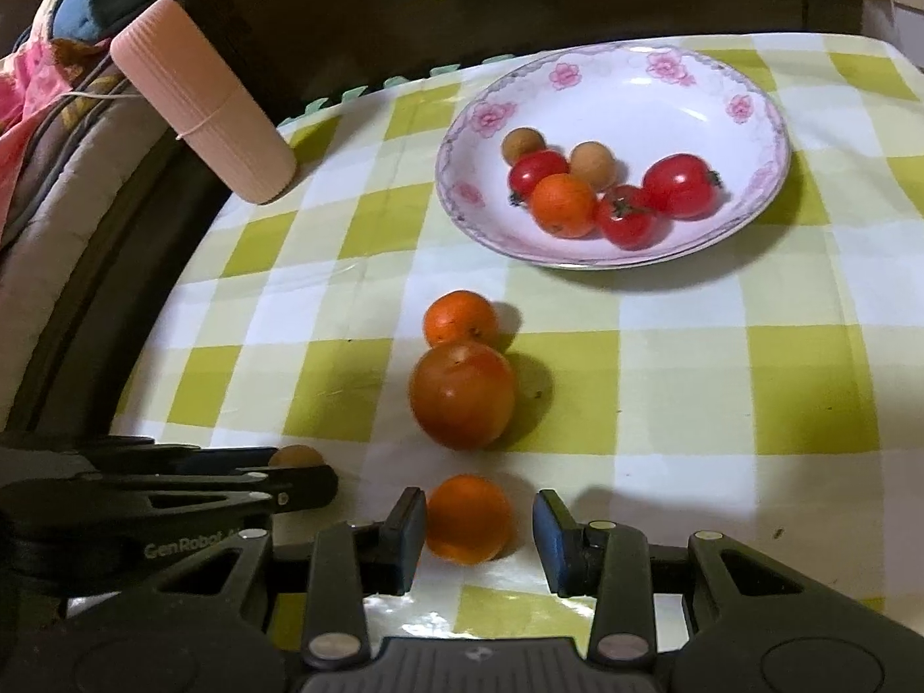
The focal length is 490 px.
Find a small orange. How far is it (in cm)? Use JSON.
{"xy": [467, 510], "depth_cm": 14.3}
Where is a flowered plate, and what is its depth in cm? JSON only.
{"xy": [651, 100], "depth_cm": 24.4}
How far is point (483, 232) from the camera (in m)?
0.217
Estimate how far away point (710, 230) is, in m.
0.189
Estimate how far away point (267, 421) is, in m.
0.252
